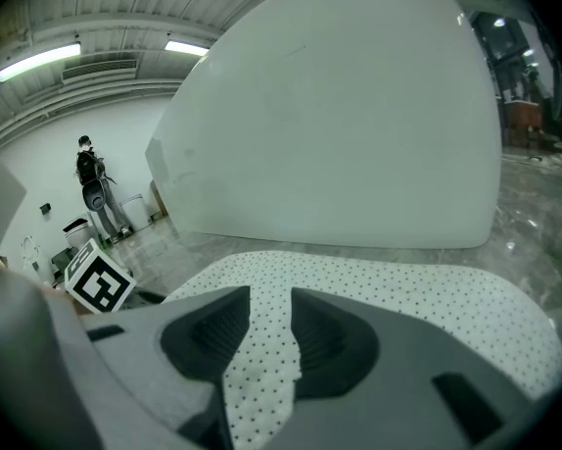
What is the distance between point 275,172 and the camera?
0.30m

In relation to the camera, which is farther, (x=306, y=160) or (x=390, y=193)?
(x=306, y=160)

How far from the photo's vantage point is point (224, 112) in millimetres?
283

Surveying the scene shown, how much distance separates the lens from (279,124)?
245 mm

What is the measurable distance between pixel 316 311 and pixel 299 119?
0.911 feet

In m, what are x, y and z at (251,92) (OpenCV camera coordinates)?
(-0.059, -0.268, 0.232)

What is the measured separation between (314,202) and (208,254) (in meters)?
0.37

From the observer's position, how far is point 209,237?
1.887 feet

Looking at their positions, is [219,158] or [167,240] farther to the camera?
[167,240]

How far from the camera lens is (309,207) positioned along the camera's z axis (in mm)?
305

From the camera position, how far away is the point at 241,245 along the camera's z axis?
1.464 ft

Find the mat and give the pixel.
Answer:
(259, 359)

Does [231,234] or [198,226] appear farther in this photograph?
[198,226]

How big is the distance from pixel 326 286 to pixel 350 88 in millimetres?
313

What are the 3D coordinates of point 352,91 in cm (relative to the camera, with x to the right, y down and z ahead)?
(11.2, -19.9, 16.3)

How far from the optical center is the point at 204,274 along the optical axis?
1.124ft

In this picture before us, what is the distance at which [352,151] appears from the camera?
0.696 feet

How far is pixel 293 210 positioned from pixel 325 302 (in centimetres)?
26.4
